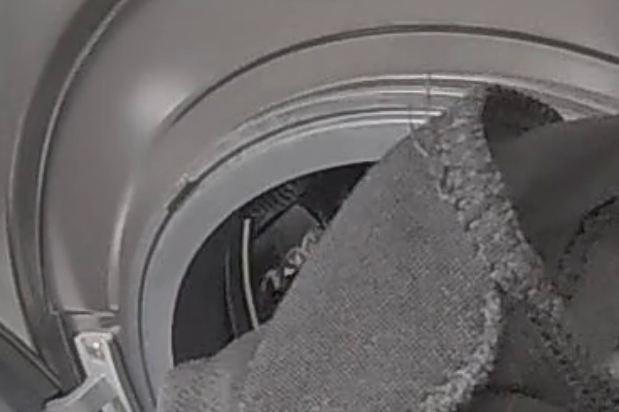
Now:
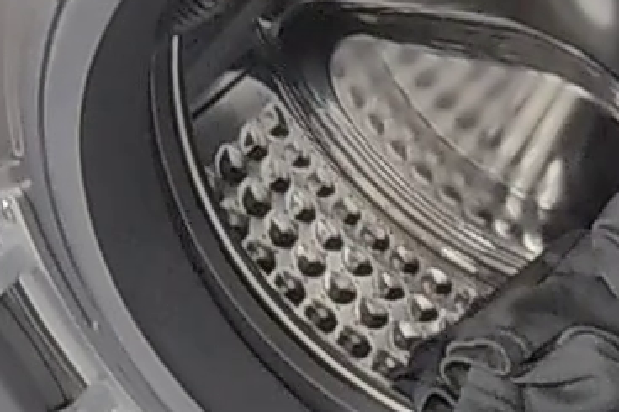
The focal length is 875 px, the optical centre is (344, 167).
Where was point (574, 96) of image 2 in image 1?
hidden
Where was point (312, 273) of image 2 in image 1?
hidden
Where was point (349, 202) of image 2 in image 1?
hidden
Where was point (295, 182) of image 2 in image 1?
hidden
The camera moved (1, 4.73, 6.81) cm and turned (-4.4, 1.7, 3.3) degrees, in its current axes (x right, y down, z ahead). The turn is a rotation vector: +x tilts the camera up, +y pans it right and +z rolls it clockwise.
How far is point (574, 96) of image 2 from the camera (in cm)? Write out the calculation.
Same point in image 1: hidden, so can't triangulate
Estimated depth ≈ 53.5 cm
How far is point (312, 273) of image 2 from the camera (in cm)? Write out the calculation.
Same point in image 1: hidden, so can't triangulate
Estimated depth ≈ 59.3 cm
